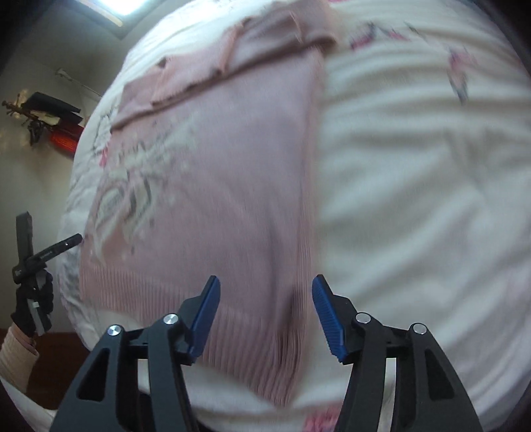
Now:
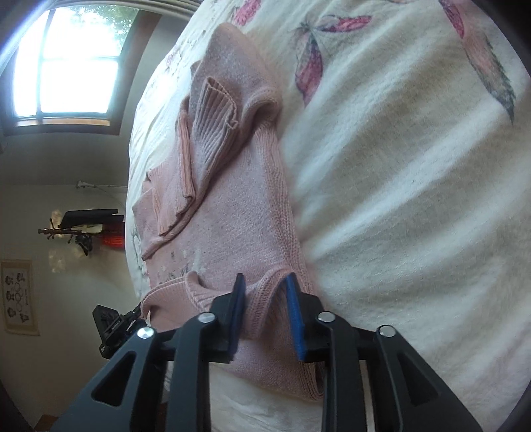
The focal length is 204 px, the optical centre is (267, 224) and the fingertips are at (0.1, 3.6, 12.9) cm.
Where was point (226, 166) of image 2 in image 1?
[268, 62]
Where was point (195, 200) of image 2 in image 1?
[220, 76]
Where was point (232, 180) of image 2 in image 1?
[271, 70]
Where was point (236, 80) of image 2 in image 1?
[310, 22]
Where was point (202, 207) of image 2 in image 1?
[223, 84]
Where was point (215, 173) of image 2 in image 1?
[255, 63]
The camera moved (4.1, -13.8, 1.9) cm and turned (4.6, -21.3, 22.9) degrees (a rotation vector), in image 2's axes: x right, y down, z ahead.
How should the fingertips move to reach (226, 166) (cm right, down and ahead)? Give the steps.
Match in image 1: (268, 62)
Lens distortion: too large to triangulate
Estimated depth ≈ 20.1 cm
Right of the camera ≈ -4.2 cm
Down from the camera ≈ -5.9 cm
Offset = (right, down, depth) - fingertips = (-4.2, -5.9, 20.1) - (0.1, 3.6, 12.9) = (-4.3, -9.5, 7.2) cm
Would closing now pinch that exact spot? no
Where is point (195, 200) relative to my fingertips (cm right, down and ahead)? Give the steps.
Match in image 1: (220, 76)
Lens distortion: too large to triangulate
Estimated depth ≈ 24.9 cm
Right of the camera ≈ -9.1 cm
Down from the camera ≈ -3.1 cm
Offset = (right, down, depth) - fingertips = (-9.1, -3.1, 24.9) - (0.1, 3.6, 12.9) = (-9.2, -6.7, 12.0) cm
Would closing now pinch that exact spot? no
